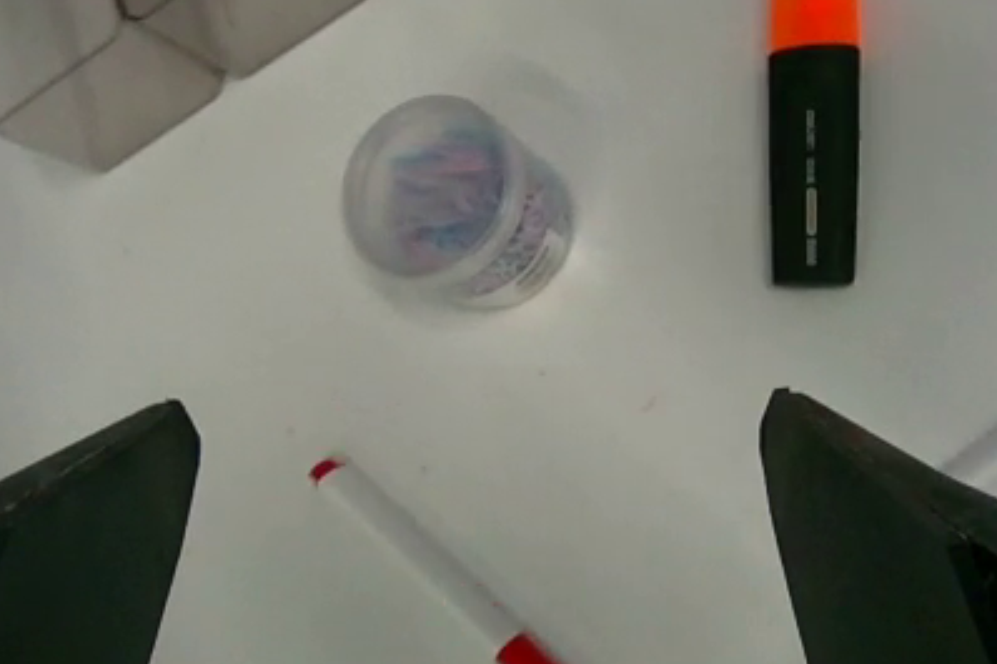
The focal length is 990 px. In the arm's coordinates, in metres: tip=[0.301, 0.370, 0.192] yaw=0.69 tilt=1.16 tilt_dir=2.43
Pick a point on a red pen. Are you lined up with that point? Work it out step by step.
Red pen: at (444, 587)
Where the gripper would land, going straight down: (697, 484)
Error right in the picture ≈ -0.084 m
Error up in the picture ≈ -0.030 m
Picture right, in the arm's axes = (cos(yaw), sin(yaw)) = (cos(0.69), sin(0.69)) = (0.771, 0.637)
Picture up, in the arm's axes = (-sin(yaw), cos(yaw)) = (-0.637, 0.771)
Move = error right × picture right + error up × picture up = -0.084 × (0.771, 0.637) + (-0.030) × (-0.637, 0.771) = (-0.046, -0.077) m
Goal = tip + move = (0.301, 0.370) + (-0.046, -0.077) = (0.255, 0.293) m
Length of the move = √((-0.046)² + (-0.077)²) = 0.090 m
Lined up (within 0.02 m)? 0.090 ≥ 0.02, so no
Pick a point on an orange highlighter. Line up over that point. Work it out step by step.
Orange highlighter: at (815, 119)
Where the gripper would land, going straight down: (697, 484)
Error right in the picture ≈ 0.046 m
Error up in the picture ≈ 0.102 m
Picture right, in the arm's axes = (cos(yaw), sin(yaw)) = (cos(0.69), sin(0.69)) = (0.771, 0.637)
Picture up, in the arm's axes = (-sin(yaw), cos(yaw)) = (-0.637, 0.771)
Move = error right × picture right + error up × picture up = 0.046 × (0.771, 0.637) + 0.102 × (-0.637, 0.771) = (-0.030, 0.108) m
Goal = tip + move = (0.301, 0.370) + (-0.030, 0.108) = (0.271, 0.478) m
Length of the move = √((-0.030)² + 0.108²) = 0.112 m
Lined up to begin with (within 0.02 m)? 0.112 ≥ 0.02, so no
